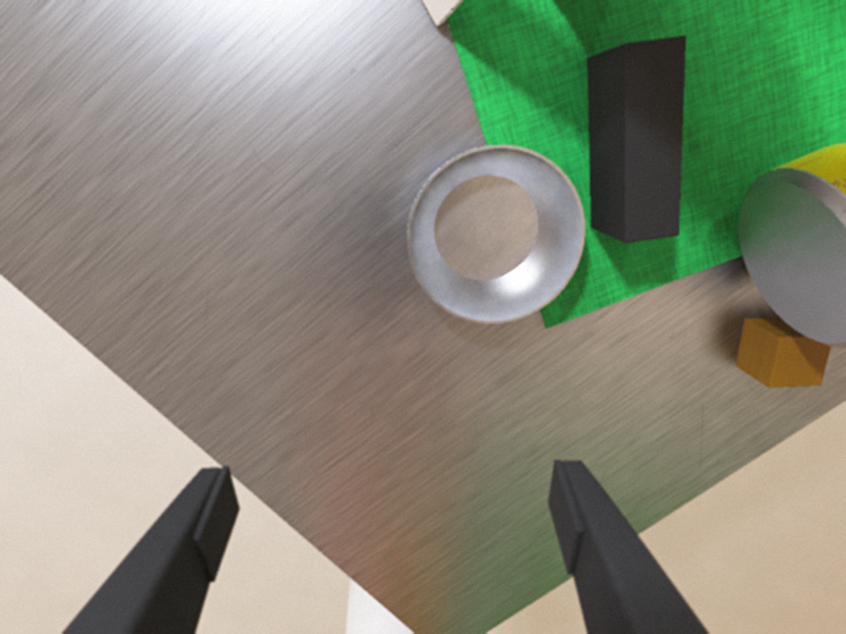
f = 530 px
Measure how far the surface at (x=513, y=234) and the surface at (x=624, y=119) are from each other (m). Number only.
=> 0.073
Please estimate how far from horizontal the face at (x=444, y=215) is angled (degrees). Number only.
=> 1
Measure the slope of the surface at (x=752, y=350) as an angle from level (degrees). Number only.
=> 90
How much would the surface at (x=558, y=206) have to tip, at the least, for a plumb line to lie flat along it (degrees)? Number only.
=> 32
